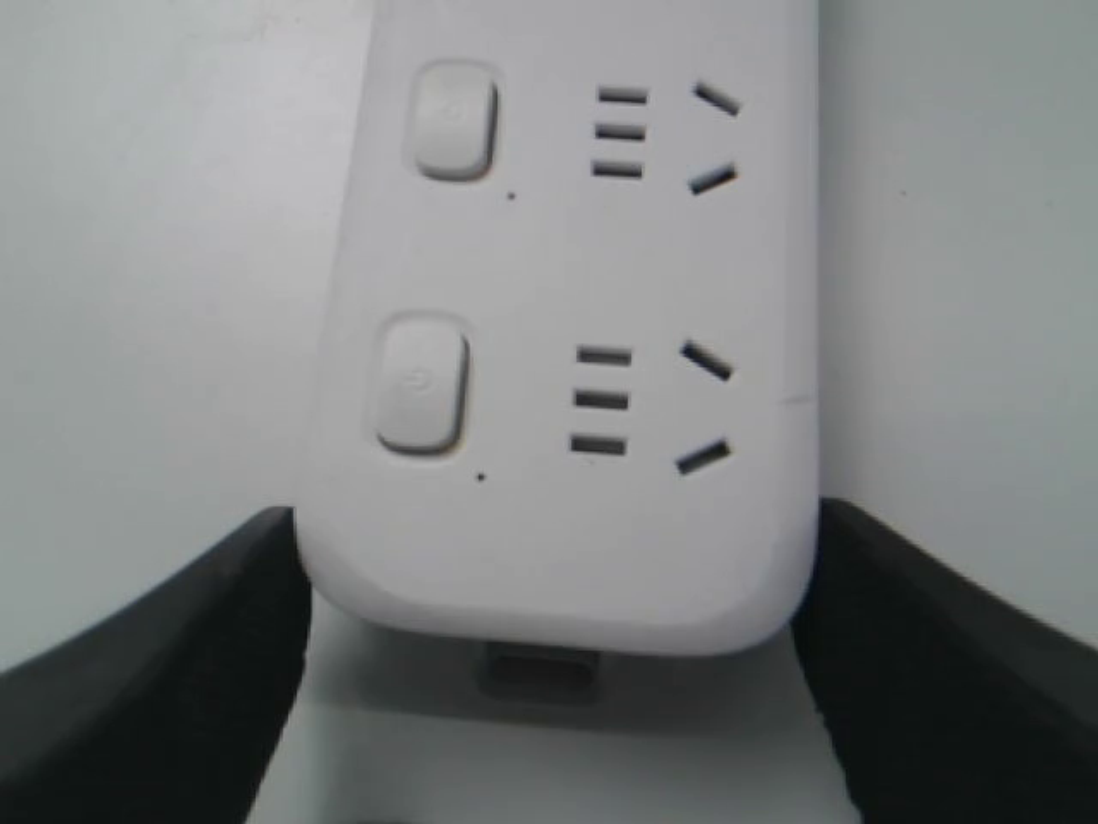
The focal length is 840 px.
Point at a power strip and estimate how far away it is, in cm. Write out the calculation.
Location: (561, 438)
Opposite edges: (326, 327), (814, 327)
Size in the image = 814 - 326 = 488 px
Real size ≈ 6.3 cm
Distance from the camera = focal length · real size / size in the image = 840 · 6.3 / 488 = 10.8 cm
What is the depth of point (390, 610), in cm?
10.3
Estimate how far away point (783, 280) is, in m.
0.111
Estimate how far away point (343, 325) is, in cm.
10.9
